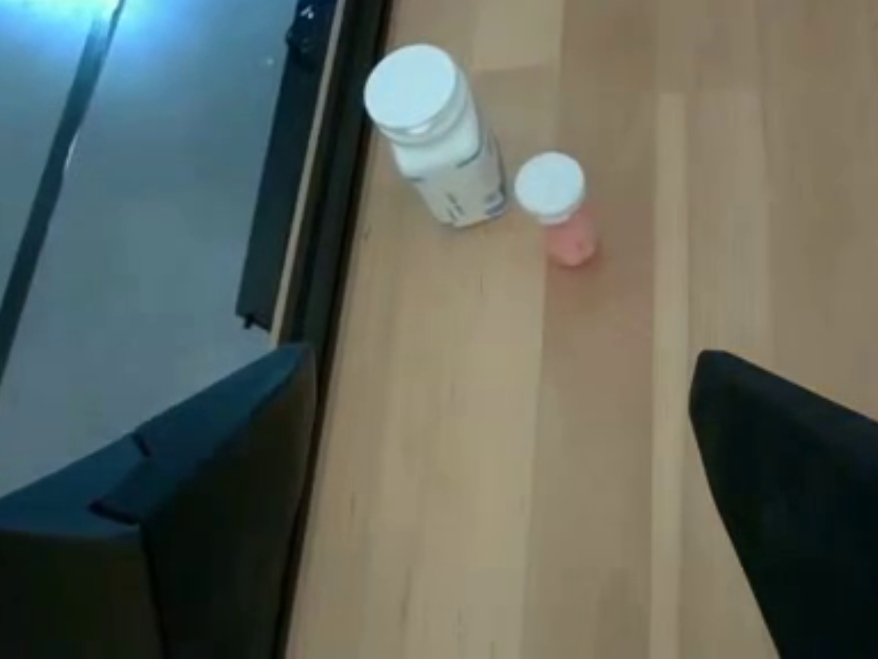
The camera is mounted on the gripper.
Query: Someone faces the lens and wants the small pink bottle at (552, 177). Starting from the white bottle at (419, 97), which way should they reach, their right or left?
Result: Left
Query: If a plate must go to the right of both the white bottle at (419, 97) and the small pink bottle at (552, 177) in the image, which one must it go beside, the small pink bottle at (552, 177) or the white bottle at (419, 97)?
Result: The small pink bottle
